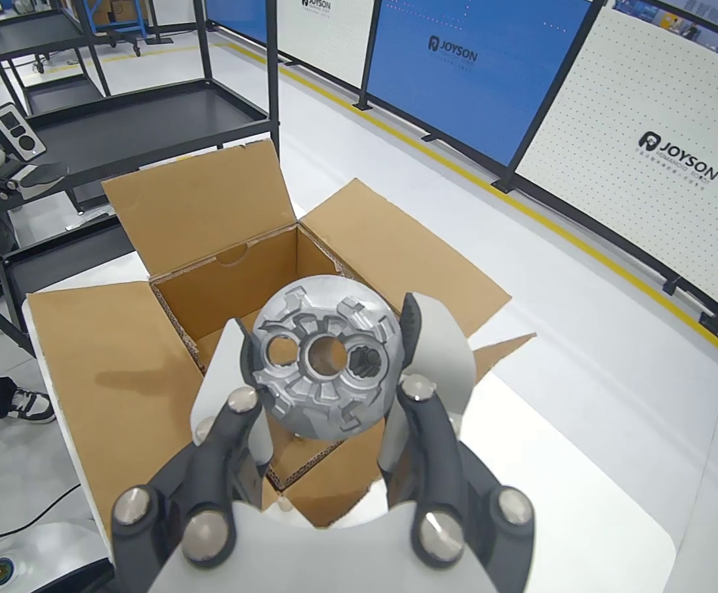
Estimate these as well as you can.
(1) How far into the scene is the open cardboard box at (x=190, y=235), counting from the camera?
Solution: 401 millimeters.
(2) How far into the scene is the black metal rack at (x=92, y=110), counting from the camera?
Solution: 735 millimeters.
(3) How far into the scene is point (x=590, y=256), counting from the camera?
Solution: 1925 millimeters.
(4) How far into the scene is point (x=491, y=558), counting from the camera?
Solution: 60 millimeters.
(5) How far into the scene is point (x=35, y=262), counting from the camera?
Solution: 812 millimeters.
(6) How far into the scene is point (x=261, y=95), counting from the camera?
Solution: 2443 millimeters.
